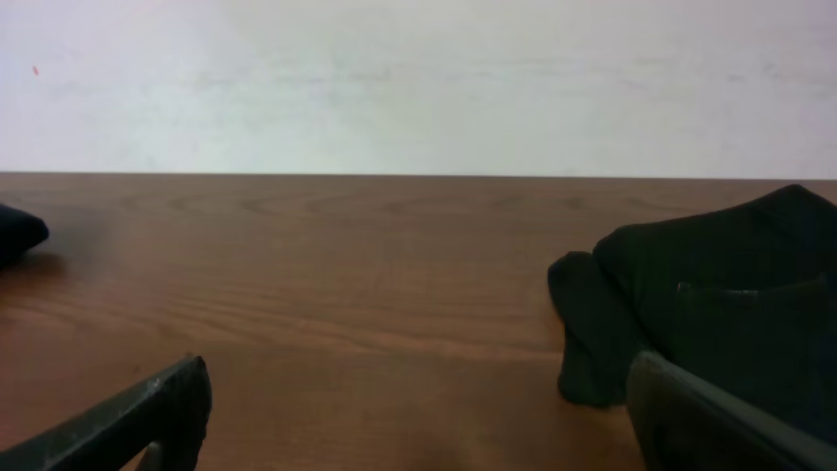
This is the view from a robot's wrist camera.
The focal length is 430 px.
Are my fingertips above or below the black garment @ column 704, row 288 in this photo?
below
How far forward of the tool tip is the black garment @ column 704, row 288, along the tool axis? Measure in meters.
0.183 m
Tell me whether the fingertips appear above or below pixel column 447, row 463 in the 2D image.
above
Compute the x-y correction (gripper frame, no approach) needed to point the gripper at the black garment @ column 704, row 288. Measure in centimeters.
20.2 cm to the right, 8.7 cm down
